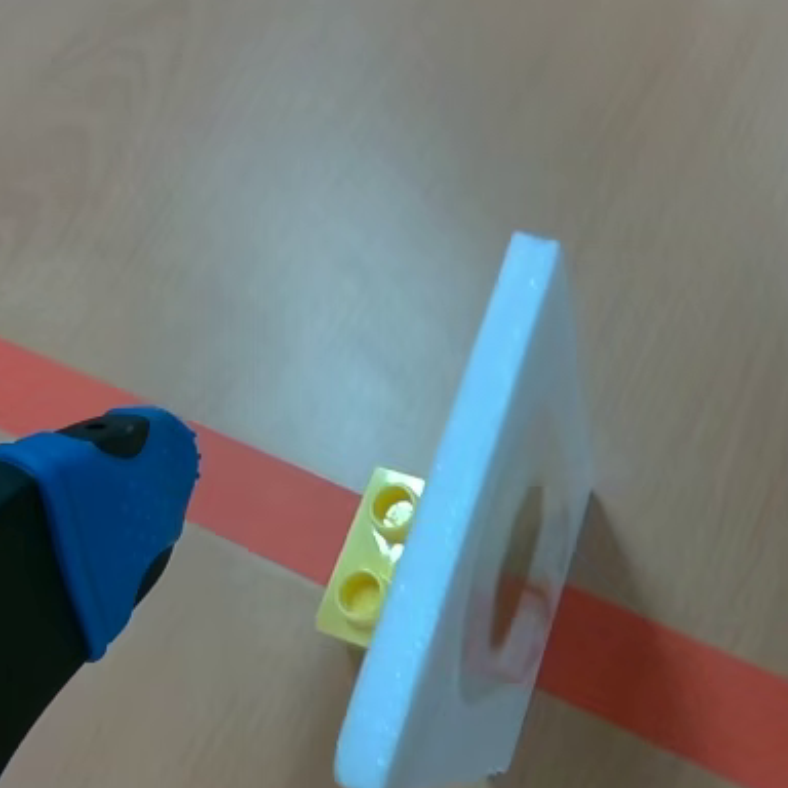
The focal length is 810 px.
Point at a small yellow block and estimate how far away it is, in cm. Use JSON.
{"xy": [374, 542], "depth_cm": 15.0}
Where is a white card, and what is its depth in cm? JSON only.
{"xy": [434, 622], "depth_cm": 7.4}
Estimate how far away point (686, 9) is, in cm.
21.6
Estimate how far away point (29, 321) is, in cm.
21.0
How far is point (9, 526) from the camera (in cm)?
8.0
